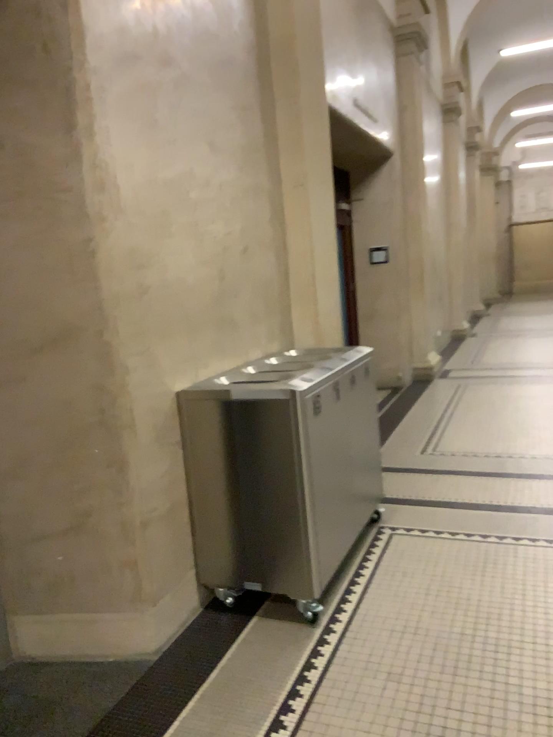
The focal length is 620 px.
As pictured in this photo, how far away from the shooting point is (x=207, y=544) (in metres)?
2.80

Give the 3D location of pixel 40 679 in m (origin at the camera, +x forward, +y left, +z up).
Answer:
(2.39, 0.92, -1.21)

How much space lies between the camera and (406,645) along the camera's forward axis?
238cm

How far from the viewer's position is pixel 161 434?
2545 mm

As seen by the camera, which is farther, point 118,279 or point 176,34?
point 176,34

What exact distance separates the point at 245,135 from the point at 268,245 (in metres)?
0.62

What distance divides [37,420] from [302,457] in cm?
104

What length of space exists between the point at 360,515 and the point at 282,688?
1.16m

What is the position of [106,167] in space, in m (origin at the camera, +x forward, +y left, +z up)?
(2.26, 0.63, 0.73)

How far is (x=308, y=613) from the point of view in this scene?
8.63 ft

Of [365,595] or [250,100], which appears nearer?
[365,595]

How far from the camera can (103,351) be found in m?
2.29

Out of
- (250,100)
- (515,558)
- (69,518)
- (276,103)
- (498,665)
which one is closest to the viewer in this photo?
(498,665)

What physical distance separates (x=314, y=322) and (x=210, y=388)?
1.55 metres

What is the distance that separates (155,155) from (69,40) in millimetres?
538

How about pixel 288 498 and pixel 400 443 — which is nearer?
pixel 288 498

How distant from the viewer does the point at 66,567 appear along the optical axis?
2.45 metres

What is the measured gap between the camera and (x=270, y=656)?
7.86ft

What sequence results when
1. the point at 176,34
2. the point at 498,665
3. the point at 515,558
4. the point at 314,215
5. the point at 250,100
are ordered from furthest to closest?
1. the point at 314,215
2. the point at 250,100
3. the point at 515,558
4. the point at 176,34
5. the point at 498,665

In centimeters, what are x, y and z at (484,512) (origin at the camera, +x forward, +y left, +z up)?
(355, -119, -84)

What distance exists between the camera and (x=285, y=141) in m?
3.76

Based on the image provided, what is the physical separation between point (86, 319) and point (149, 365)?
34 cm

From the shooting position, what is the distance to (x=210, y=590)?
2828mm
